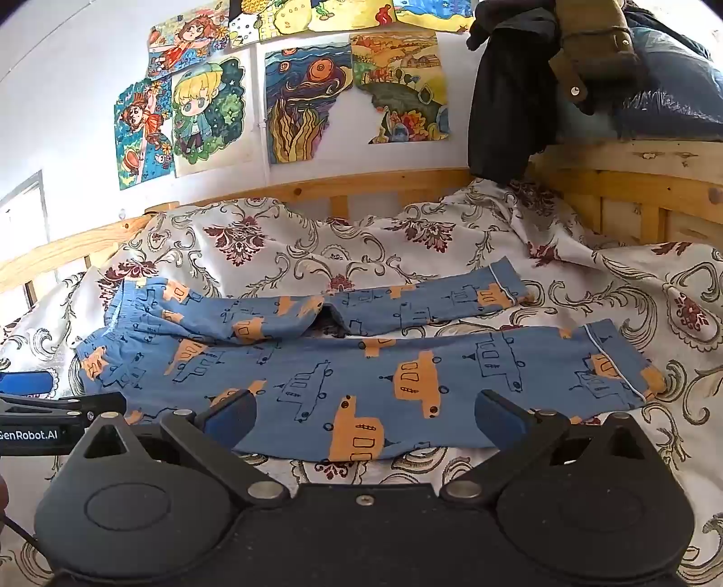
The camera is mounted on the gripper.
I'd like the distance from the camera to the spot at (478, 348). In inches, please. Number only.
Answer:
13.1
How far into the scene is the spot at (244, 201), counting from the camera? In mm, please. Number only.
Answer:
774
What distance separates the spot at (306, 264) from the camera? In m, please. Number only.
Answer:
0.602
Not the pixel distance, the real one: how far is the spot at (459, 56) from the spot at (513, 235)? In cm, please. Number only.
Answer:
67.7
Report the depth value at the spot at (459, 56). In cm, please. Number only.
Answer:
77.5
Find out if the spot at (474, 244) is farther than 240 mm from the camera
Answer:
Yes.
